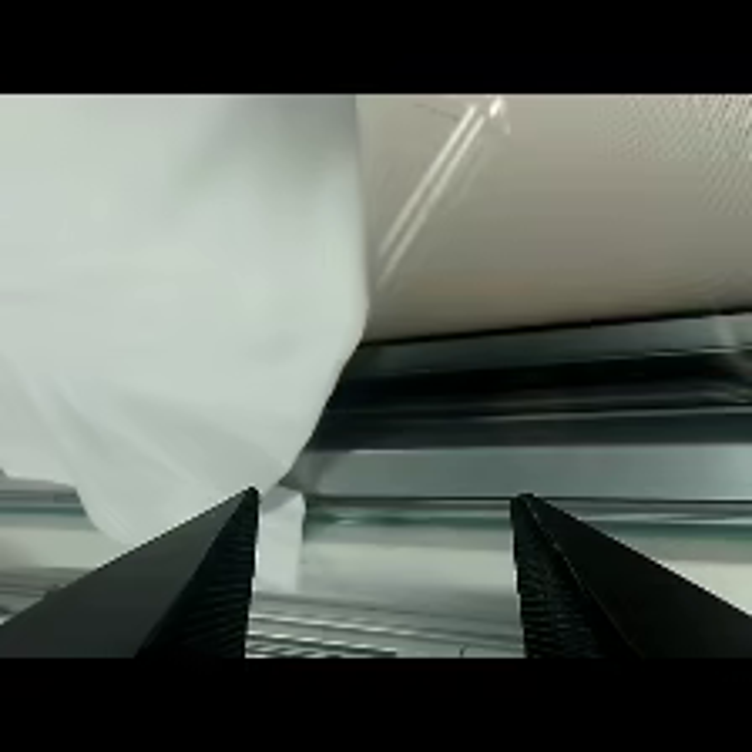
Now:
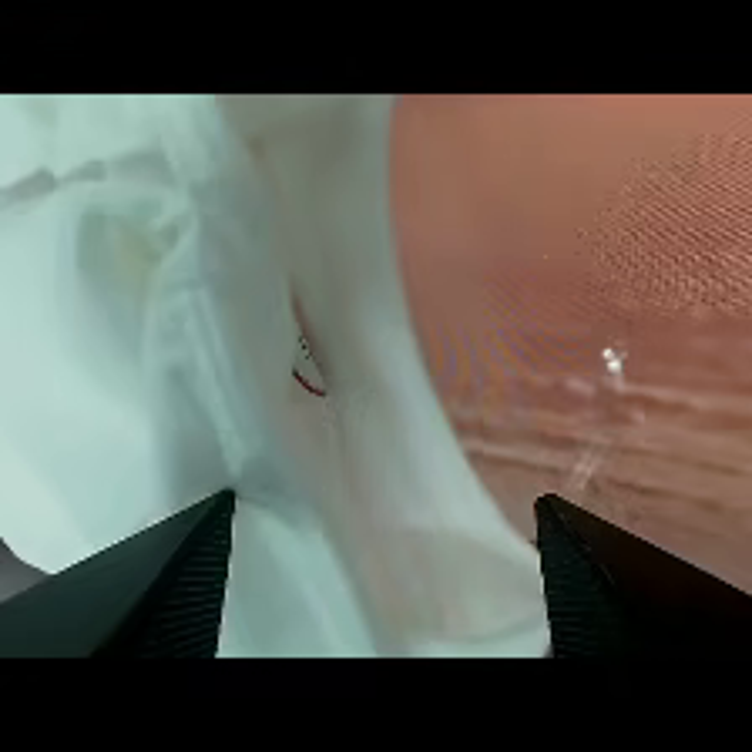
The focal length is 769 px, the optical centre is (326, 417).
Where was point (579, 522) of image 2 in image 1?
on the gripper
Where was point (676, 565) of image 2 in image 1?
on the gripper
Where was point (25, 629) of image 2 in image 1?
on the gripper
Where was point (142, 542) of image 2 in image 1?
on the gripper
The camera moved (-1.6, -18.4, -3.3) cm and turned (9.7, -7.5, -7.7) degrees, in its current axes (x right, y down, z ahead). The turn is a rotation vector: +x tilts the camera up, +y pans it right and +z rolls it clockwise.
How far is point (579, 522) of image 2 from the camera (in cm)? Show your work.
In image 1: it moves with the camera, so can't triangulate
Depth by eye ≈ 14.6 cm
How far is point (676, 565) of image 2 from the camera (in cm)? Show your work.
In image 1: it moves with the camera, so can't triangulate
Depth by eye ≈ 13.5 cm
